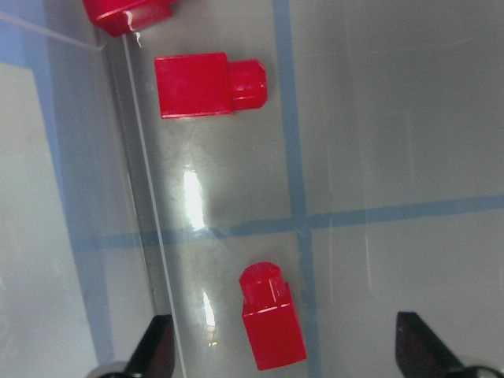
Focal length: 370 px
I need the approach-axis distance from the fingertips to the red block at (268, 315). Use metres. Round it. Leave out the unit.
0.05
